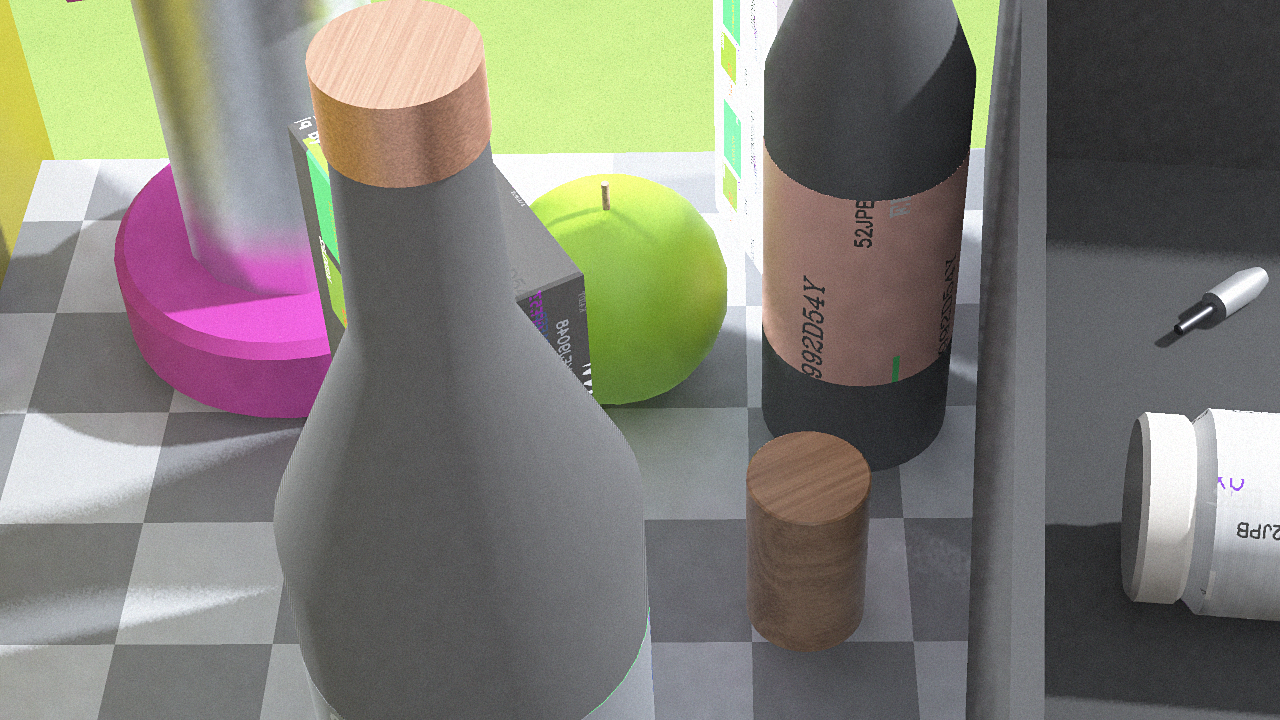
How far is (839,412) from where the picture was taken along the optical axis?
26.87 inches

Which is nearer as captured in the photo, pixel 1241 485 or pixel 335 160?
pixel 335 160

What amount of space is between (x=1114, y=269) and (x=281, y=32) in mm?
298

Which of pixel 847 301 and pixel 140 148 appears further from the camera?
pixel 140 148

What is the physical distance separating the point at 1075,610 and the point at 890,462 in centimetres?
7.9

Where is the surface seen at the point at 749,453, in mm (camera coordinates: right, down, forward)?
(35, 30, 709)

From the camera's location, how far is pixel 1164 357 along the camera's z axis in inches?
28.67

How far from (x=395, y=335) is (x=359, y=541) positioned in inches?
1.85

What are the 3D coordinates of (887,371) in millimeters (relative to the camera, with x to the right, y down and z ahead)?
(75, 3, 669)

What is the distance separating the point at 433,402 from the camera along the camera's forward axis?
0.406 meters

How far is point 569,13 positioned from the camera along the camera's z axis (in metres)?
2.363

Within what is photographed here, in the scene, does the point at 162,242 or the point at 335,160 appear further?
the point at 162,242

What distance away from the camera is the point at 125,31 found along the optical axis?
2368 mm

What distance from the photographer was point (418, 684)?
435 millimetres

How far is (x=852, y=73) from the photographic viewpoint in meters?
0.596

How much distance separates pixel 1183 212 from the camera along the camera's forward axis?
0.778 m

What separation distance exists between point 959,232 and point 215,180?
230mm

